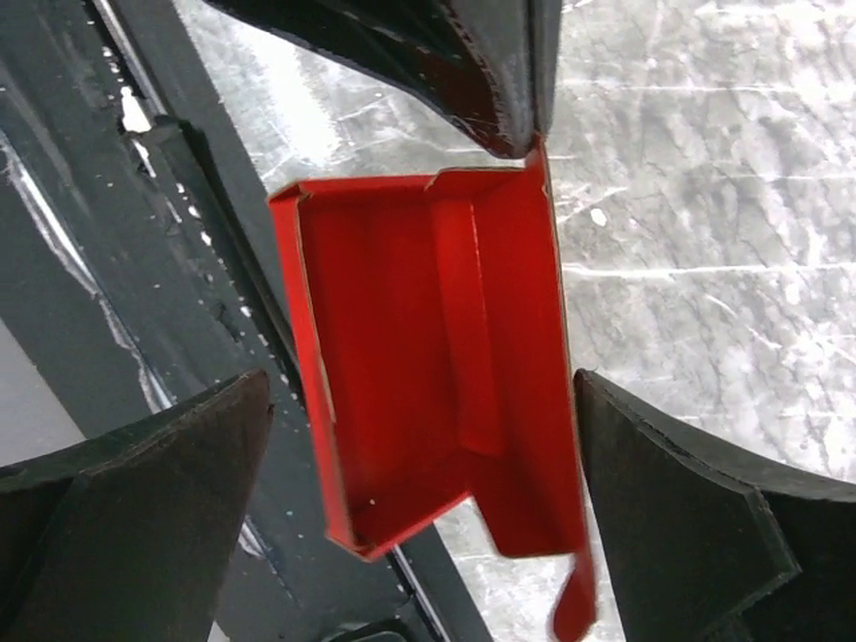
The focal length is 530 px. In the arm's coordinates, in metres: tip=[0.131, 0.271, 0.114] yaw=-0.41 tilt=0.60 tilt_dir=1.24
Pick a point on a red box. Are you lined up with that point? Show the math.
Red box: pixel (425, 300)
Spot straight below the gripper: (436, 316)
Offset right in the image: about -0.004 m
Offset up in the image: about 0.007 m
Image right, in the arm's axes = (cos(yaw), sin(yaw)) = (cos(-0.41), sin(-0.41)) = (0.917, -0.399)
Image up, in the arm's axes = (-sin(yaw), cos(yaw)) = (0.399, 0.917)
Move = offset right * image right + offset up * image up = -0.004 * (0.917, -0.399) + 0.007 * (0.399, 0.917) = (-0.001, 0.008) m
New position = tip + move = (0.131, 0.271) + (-0.001, 0.008) = (0.130, 0.279) m
Distance to move = sqrt((-0.001)^2 + 0.008^2) = 0.008 m
Lined up (within 0.02 m)? 0.008 < 0.02, so yes
